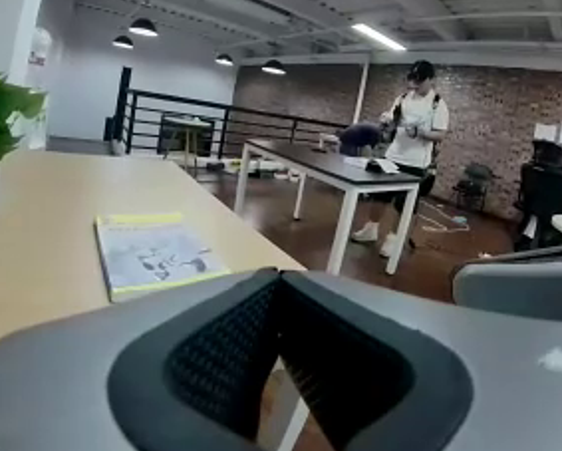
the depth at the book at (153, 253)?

1.7 feet from the camera.

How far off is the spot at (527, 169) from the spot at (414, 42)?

Somewhere around 12.0 feet.

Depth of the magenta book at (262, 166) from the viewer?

I'd need a view that shows the magenta book, and this one doesn't.

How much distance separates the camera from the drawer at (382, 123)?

I can't find the drawer in this picture.

